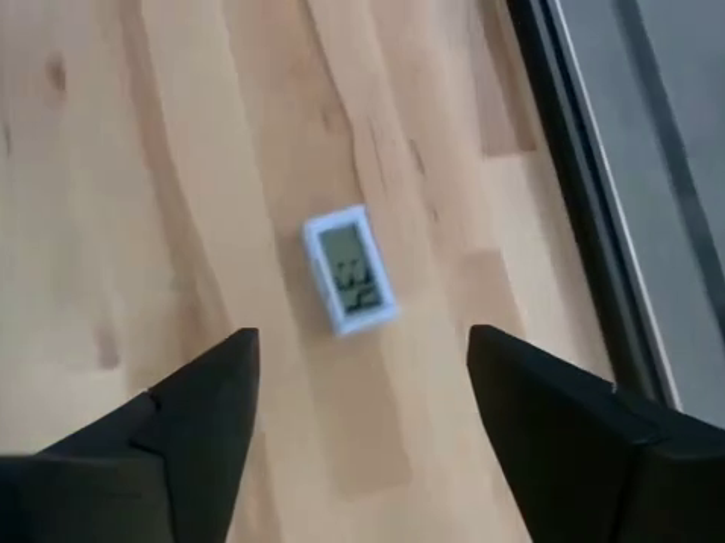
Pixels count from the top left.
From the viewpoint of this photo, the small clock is 26.0 centimeters away.
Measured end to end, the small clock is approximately 6.3 centimeters.
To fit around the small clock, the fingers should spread 3.6 centimeters.
